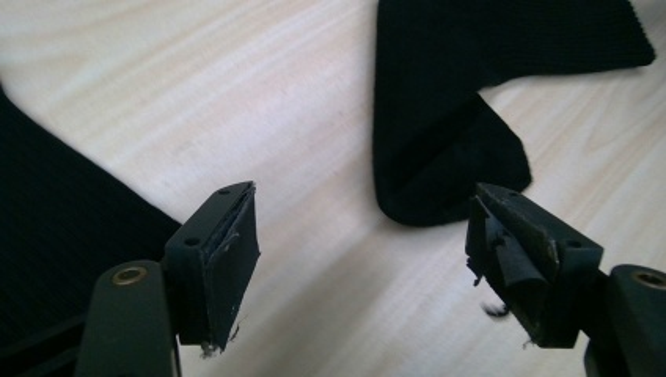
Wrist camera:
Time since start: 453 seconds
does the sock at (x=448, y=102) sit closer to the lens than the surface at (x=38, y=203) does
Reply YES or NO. NO.
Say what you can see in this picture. A black sock lies on a light wood-grain surface beyond my two dark gripper fingers, with more black ribbed fabric at the left.
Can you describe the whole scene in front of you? I'm looking at a pale wood-grain surface with a bent black sock lying near the top. Another piece of black ribbed fabric comes in from the left edge. My two dark, worn gripper fingers are at the lower left and lower right, with a gap between them.
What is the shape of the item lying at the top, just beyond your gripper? It is bent at an angle, with a rounded end at the bottom of the bend.
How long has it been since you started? 453 seconds
